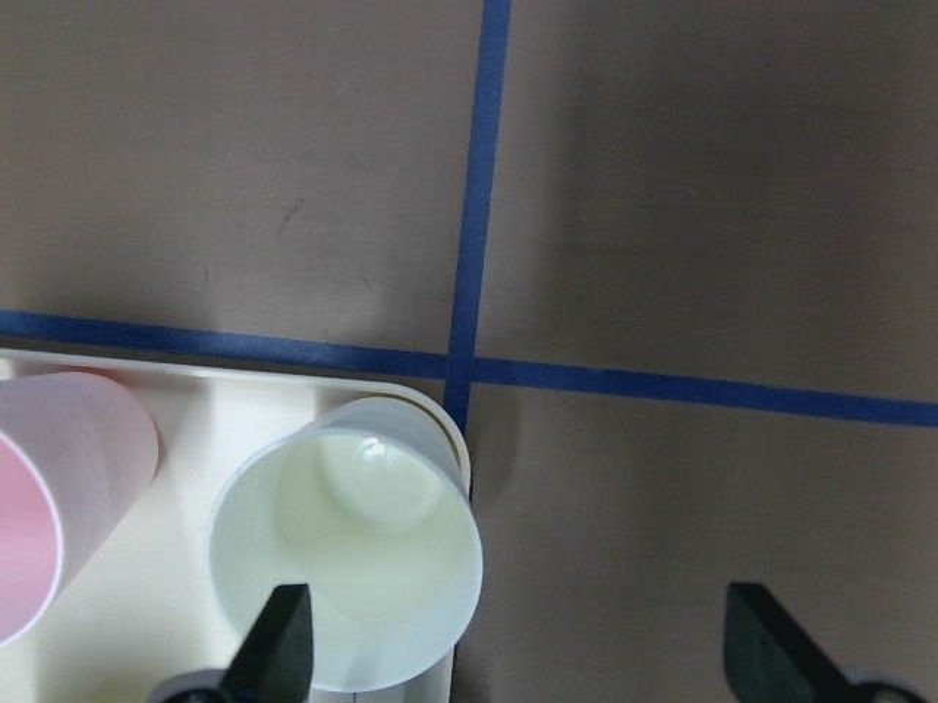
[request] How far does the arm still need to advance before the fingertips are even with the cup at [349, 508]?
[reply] Around 110 mm forward.
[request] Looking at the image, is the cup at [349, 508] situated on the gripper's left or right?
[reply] Left for the cup at [349, 508].
